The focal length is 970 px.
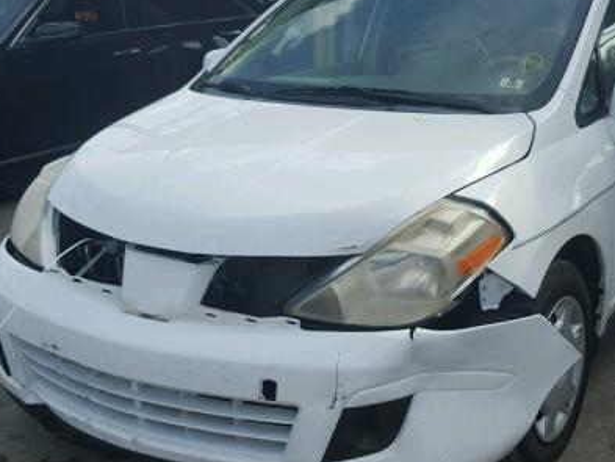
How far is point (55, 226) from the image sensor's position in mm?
3046

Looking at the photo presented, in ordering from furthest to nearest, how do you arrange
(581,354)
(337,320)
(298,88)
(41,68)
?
(41,68) → (298,88) → (581,354) → (337,320)

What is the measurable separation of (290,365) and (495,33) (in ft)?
5.55

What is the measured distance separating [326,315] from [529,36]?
1.53 metres

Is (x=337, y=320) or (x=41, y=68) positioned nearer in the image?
(x=337, y=320)

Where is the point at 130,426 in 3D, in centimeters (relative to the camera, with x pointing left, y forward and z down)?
(49, 272, 54)

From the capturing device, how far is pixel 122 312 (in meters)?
2.67

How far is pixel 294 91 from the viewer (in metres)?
3.61

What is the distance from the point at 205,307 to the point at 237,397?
255mm

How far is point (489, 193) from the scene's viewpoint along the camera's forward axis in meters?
2.70

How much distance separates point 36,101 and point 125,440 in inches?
156

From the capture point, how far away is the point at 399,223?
2.56 meters

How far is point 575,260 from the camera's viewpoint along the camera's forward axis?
308cm

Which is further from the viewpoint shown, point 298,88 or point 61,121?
point 61,121

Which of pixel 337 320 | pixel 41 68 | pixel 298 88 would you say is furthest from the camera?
pixel 41 68

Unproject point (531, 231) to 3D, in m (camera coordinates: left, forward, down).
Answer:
(-0.64, 2.73, 0.00)

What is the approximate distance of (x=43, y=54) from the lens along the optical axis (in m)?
6.20

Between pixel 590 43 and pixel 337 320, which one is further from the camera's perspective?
pixel 590 43

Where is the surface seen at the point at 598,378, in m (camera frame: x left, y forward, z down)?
(-1.12, 3.66, 0.57)

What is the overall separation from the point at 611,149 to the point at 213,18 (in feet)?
15.5

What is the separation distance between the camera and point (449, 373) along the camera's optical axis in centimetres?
249

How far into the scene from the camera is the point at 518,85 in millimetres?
3267

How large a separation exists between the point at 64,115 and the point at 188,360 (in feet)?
13.8
